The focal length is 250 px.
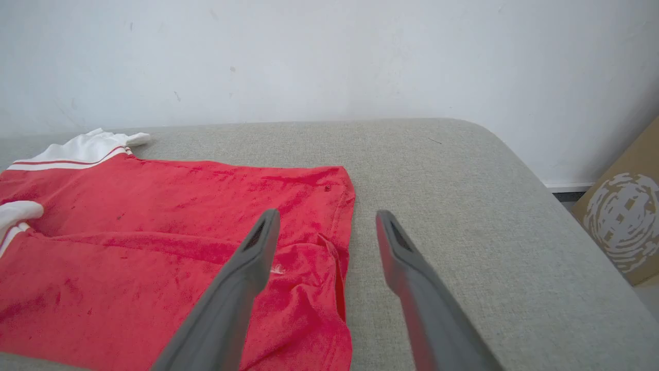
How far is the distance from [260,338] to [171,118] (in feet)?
1.713

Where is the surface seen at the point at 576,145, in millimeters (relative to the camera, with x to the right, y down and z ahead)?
(590, -96, 574)

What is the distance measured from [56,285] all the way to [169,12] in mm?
415

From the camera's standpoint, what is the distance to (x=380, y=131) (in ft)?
1.237

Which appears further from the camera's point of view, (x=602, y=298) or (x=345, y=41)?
(x=345, y=41)

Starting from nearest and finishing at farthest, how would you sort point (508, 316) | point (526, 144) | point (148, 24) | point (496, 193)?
point (508, 316), point (496, 193), point (148, 24), point (526, 144)

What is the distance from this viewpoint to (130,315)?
0.566 ft

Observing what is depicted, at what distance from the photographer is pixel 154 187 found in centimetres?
27.3

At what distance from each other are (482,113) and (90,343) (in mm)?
655

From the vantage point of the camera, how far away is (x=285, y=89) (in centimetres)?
48.6

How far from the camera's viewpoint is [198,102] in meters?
0.501

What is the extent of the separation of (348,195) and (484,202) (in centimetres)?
14.7

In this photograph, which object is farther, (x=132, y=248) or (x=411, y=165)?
(x=411, y=165)

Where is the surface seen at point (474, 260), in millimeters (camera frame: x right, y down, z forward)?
(127, 65, 217)

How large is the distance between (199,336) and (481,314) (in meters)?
0.205

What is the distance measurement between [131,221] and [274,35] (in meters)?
0.354

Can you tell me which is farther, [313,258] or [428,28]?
[428,28]

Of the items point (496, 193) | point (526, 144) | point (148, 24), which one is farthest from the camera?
point (526, 144)

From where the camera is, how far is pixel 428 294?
0.068 meters

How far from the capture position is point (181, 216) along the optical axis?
0.787 ft

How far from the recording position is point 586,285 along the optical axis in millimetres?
204

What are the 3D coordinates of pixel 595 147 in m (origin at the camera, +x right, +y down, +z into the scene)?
(0.645, -0.093, 0.577)

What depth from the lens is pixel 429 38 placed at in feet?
1.396
